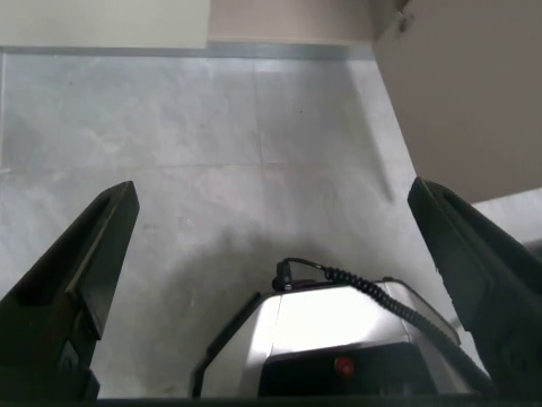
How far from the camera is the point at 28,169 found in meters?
0.729

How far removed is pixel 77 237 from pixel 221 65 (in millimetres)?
840

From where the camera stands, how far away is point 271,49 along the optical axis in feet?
2.639

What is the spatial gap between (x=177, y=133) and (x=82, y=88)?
0.229m

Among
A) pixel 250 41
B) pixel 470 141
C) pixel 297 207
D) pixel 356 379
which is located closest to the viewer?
pixel 356 379

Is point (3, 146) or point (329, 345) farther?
point (3, 146)

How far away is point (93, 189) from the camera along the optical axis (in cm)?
75.3

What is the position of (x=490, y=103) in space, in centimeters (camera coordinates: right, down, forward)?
(35.2, -16.1, 61.1)

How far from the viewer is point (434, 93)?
719mm

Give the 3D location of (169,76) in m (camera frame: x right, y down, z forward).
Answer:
(-0.238, -0.297, 0.842)

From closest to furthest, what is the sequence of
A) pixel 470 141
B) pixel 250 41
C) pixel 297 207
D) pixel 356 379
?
pixel 356 379
pixel 470 141
pixel 250 41
pixel 297 207

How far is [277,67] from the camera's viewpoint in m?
0.916

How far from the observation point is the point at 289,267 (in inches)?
24.03

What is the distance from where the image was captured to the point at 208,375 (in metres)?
0.541

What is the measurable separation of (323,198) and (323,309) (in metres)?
0.357

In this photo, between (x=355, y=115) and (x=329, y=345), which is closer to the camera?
(x=329, y=345)

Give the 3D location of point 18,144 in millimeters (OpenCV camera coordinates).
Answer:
(-531, -125, 731)

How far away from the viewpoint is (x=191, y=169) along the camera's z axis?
2.687ft

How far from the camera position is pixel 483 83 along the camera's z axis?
24.17 inches

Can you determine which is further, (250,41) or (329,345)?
(250,41)

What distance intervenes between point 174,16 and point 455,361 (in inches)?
29.95

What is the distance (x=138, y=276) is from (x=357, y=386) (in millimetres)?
470

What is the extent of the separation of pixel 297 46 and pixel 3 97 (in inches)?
24.91
